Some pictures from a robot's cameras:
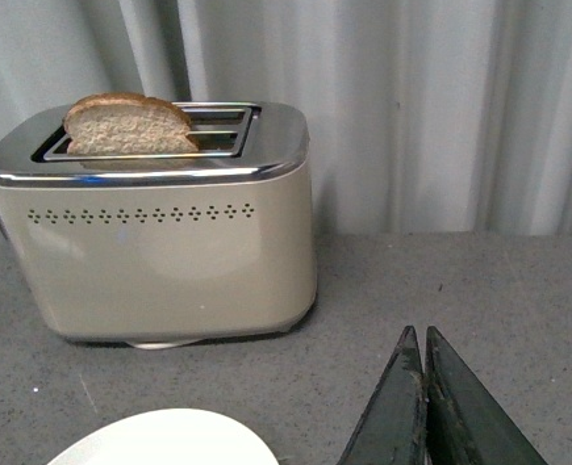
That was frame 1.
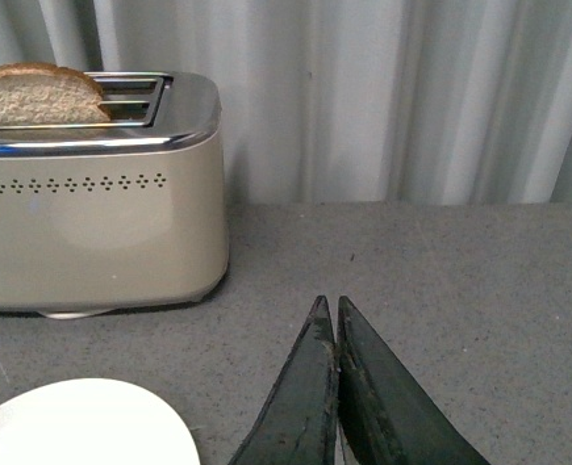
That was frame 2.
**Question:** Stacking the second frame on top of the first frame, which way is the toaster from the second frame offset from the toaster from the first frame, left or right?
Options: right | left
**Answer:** left

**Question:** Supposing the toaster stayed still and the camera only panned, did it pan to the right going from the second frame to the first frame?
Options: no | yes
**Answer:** no

